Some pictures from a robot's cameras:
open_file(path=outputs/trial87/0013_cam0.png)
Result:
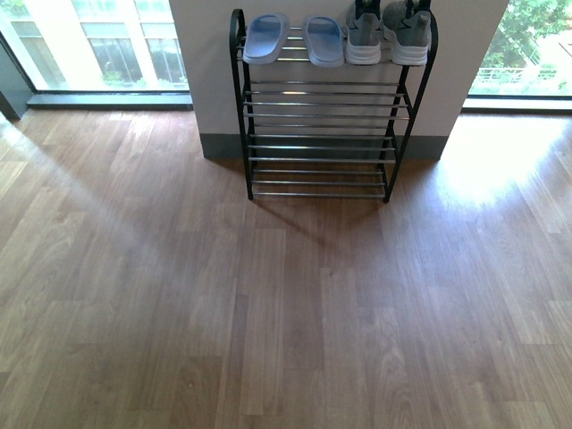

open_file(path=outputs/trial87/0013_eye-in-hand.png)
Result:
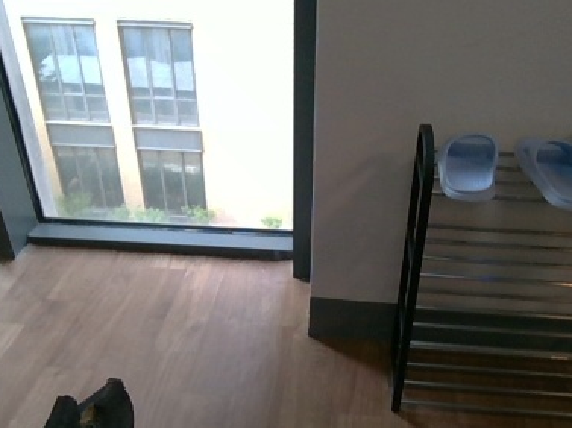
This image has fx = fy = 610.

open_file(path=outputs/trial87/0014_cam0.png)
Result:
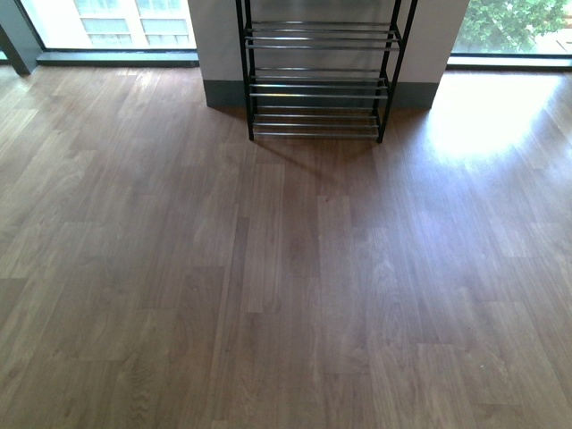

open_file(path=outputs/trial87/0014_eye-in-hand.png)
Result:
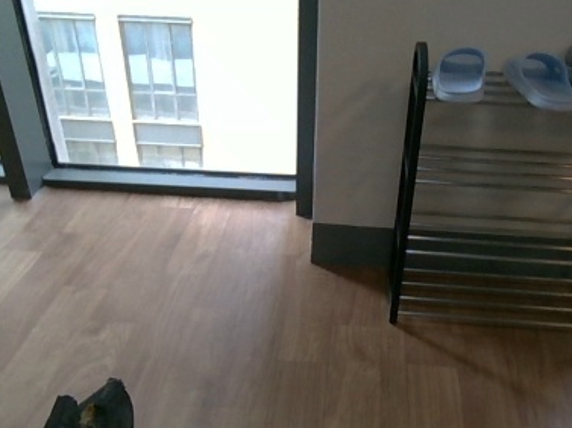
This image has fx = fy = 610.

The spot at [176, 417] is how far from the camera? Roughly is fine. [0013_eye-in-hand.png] 4 feet
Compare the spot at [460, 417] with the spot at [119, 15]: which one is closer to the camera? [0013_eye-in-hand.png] the spot at [460, 417]
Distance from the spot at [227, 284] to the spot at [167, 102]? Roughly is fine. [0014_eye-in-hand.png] 2 feet
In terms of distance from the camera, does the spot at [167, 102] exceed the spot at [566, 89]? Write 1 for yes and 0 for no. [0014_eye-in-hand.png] 1
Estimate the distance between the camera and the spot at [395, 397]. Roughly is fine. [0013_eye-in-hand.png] 3 feet
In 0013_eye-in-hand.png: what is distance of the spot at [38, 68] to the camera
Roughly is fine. 5 feet
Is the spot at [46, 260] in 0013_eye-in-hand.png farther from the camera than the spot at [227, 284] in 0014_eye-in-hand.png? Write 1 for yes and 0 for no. 1
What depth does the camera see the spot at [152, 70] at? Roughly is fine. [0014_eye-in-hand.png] 6 feet
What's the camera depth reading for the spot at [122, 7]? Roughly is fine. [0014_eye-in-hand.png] 6 feet
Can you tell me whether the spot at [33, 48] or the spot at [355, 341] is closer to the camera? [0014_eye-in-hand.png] the spot at [355, 341]
